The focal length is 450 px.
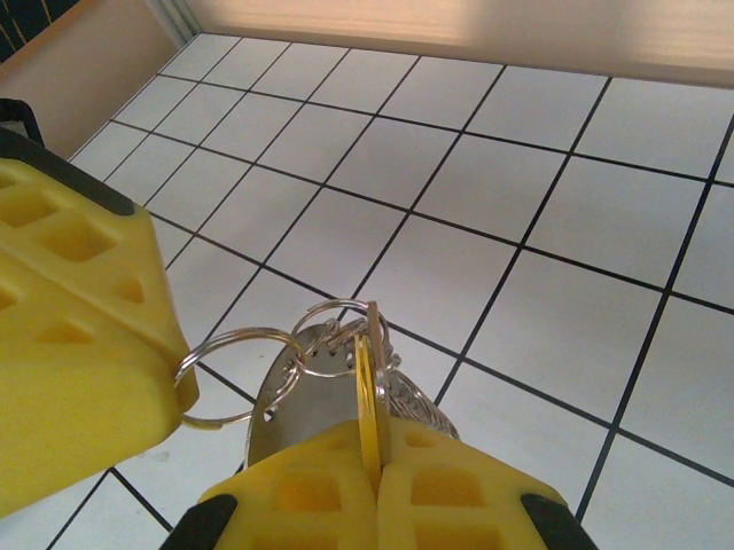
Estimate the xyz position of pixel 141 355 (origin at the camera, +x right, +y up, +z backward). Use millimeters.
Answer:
(-32, -11, -65)

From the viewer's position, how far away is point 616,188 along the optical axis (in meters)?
0.345

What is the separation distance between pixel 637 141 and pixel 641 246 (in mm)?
102

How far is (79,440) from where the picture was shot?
6.4cm

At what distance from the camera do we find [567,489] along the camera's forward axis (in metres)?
0.255

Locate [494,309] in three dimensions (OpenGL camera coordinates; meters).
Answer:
(0.092, -0.022, -0.324)

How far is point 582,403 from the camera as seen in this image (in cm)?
27.6

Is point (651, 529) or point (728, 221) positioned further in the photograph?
point (728, 221)

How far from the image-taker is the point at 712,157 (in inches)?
13.18

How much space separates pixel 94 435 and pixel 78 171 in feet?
0.187

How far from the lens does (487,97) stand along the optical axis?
438mm

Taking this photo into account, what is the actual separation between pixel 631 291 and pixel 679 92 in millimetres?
197

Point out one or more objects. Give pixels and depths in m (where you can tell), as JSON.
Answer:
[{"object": "flat silvery metal keys", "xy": [301, 399]}, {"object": "thin silvery wire keyring", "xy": [235, 334]}, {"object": "yellow-plastic-headed key", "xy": [367, 378], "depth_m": 0.076}]

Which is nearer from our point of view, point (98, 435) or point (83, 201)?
point (98, 435)

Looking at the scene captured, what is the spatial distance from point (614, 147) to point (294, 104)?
0.342m

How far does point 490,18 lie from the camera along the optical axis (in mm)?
450

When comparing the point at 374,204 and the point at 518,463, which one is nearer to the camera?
the point at 518,463

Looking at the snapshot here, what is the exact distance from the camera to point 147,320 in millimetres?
70
